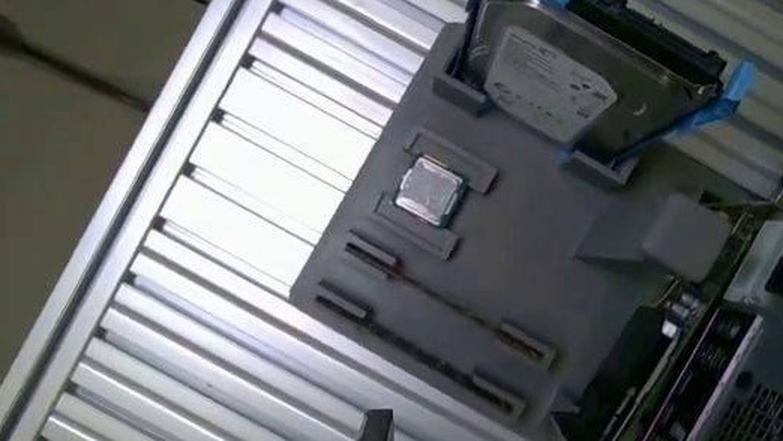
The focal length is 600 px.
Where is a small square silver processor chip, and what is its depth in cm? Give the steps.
Position in the image: (431, 189)
Edges: (404, 177), (455, 203)
Size in pixels = √((455 - 404)² + (203 - 177)²) = 57 px
True size ≈ 3.4 cm
Depth = focal length × true size / size in pixels = 600 × 3.4 / 57 = 35.8 cm
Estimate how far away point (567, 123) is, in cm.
32.7
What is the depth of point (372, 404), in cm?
37.7
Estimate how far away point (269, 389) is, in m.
0.38
